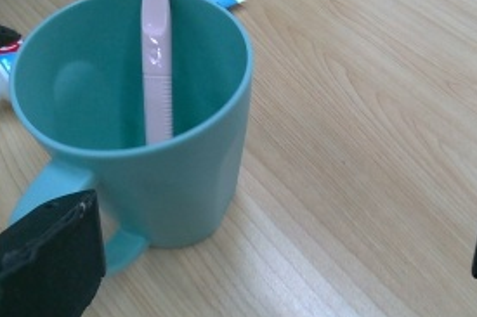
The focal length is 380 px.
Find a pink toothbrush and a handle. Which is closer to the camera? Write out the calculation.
Pink toothbrush: at (156, 9), depth ≈ 15.6 cm
Handle: at (65, 179), depth ≈ 12.0 cm
Comparison: 12.0 < 15.6
Answer: handle
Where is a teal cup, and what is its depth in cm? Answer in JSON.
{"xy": [163, 184], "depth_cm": 13.7}
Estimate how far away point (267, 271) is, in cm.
19.9
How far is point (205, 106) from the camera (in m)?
0.200
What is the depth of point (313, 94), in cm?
26.7
